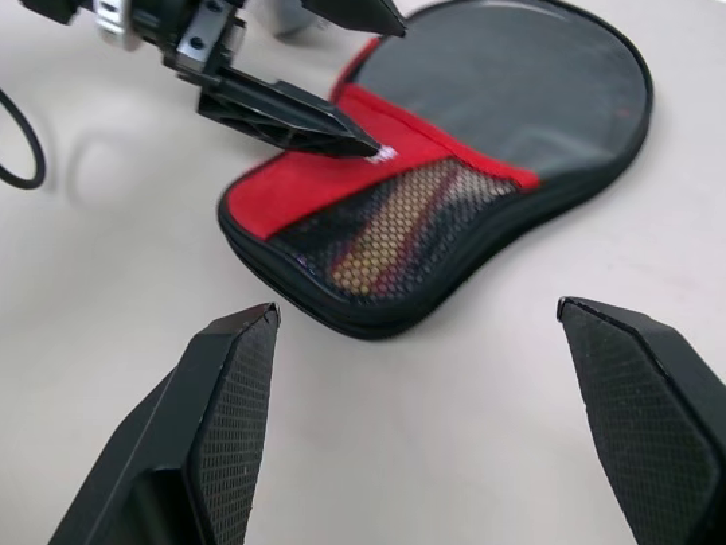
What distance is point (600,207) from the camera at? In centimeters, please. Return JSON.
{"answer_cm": 26.9}
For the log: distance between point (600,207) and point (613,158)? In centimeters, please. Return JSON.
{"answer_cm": 2.6}
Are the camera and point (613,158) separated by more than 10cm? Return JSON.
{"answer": true}
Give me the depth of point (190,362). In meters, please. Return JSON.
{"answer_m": 0.074}
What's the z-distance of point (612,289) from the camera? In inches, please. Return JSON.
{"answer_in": 9.5}
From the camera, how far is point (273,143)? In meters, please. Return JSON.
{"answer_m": 0.246}
